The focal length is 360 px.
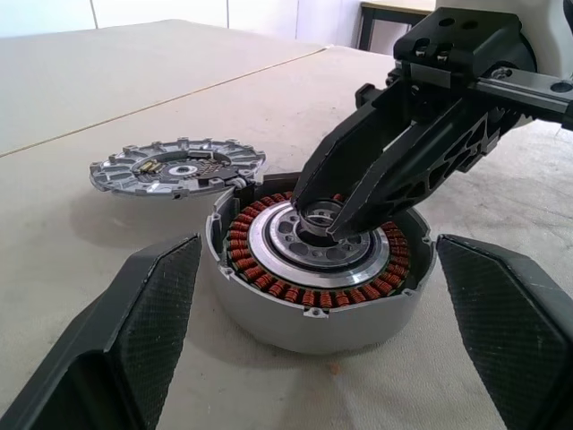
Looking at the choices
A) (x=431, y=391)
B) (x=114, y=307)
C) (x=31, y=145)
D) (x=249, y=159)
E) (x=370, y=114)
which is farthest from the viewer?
(x=31, y=145)

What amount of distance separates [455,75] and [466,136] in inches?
0.89

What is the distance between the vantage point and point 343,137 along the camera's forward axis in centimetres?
15.4

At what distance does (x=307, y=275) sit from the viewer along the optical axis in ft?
0.433

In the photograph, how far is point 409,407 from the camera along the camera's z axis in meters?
0.114

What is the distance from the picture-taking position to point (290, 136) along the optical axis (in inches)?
11.45

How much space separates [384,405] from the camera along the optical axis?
11.4 cm

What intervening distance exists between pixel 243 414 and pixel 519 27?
0.540 feet

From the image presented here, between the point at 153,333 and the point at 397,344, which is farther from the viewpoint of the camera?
the point at 397,344

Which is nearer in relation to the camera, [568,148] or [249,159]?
[249,159]

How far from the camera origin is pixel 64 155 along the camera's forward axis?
0.242 m

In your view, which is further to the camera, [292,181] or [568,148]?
[568,148]

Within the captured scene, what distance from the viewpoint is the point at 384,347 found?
5.22 inches

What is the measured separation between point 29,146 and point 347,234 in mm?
244

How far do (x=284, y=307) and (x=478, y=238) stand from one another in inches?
5.16

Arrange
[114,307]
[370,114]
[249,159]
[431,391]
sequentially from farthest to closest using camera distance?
1. [249,159]
2. [370,114]
3. [431,391]
4. [114,307]

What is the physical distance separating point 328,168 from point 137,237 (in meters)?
0.101

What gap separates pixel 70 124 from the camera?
0.286 m

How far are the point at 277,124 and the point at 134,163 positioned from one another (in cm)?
15.0

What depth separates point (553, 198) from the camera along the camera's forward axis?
0.231 meters

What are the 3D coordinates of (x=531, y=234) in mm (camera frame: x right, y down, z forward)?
(138, 9, 196)

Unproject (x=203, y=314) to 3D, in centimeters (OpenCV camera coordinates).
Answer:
(-3.3, 3.9, 14.1)

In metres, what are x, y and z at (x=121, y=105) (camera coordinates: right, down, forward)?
(-0.153, -0.105, 0.327)
